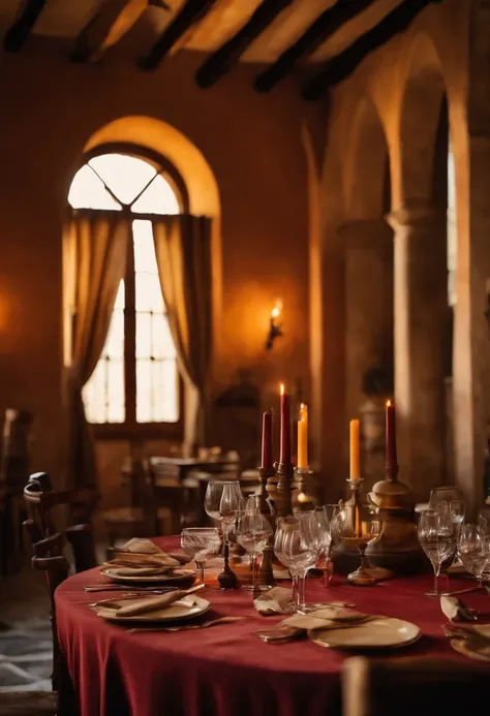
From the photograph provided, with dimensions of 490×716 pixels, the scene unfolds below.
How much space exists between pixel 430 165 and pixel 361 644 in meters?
6.61

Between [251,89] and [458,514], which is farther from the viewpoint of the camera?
[251,89]

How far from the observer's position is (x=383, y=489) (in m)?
2.96

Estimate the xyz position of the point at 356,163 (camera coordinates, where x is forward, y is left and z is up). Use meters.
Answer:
(9.38, -1.04, 1.82)

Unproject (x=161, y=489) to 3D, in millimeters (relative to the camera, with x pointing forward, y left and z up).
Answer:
(8289, 687, -1084)

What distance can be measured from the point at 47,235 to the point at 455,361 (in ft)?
13.0

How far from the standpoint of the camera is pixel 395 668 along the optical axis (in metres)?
1.12

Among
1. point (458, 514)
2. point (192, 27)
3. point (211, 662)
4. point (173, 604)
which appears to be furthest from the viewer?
point (192, 27)

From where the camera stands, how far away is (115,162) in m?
10.1

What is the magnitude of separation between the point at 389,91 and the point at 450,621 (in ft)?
21.8

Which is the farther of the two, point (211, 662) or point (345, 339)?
point (345, 339)

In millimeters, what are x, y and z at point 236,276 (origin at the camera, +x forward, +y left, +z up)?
(9594, 84, 781)

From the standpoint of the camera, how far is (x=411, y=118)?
8.09m

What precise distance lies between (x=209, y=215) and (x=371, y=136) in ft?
5.67

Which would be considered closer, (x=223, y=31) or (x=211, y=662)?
(x=211, y=662)

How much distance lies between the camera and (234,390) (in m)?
9.53

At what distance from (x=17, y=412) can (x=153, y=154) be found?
341 centimetres

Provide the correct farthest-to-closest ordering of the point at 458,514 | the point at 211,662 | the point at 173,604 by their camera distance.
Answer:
the point at 458,514, the point at 173,604, the point at 211,662

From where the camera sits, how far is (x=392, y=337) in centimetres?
984

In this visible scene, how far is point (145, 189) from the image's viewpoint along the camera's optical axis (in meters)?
10.2

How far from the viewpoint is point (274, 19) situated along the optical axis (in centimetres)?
819

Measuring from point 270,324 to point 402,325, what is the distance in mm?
1725

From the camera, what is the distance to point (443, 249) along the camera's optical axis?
27.8 ft
